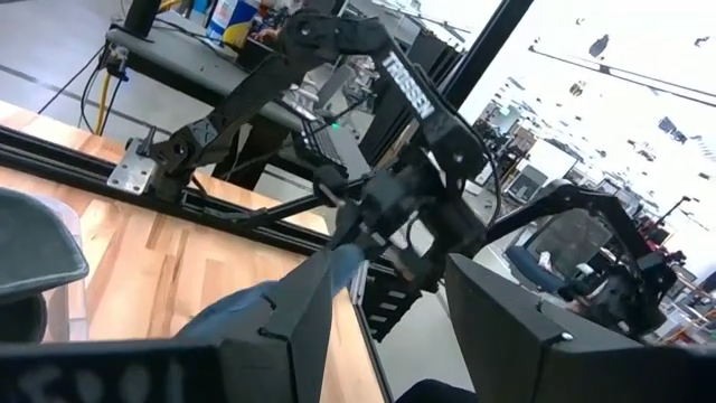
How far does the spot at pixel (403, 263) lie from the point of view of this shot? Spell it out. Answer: Four hundred thirty-two millimetres
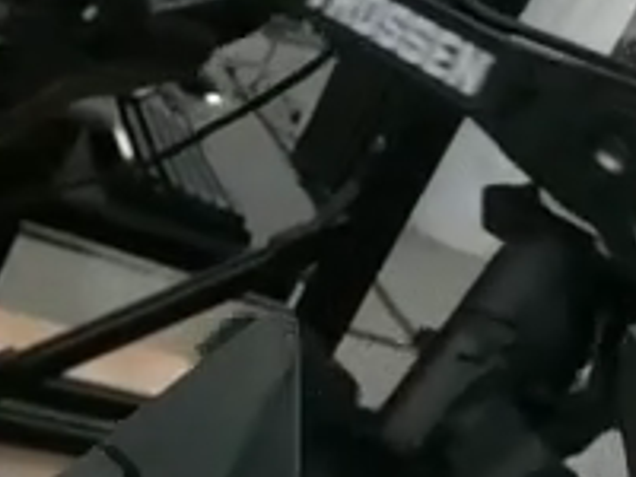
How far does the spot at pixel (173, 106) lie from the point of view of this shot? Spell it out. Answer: One thousand two hundred forty-five millimetres
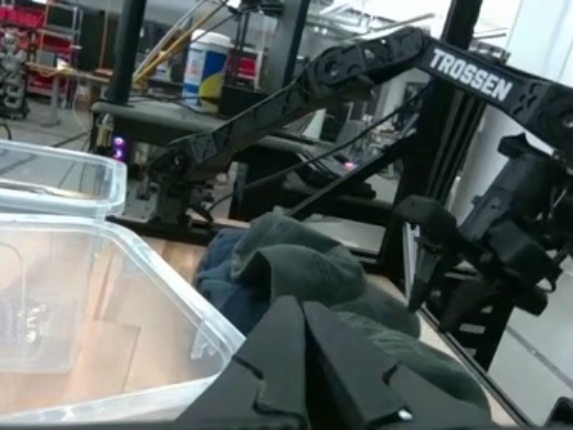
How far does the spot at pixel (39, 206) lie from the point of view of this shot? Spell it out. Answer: Three hundred two millimetres
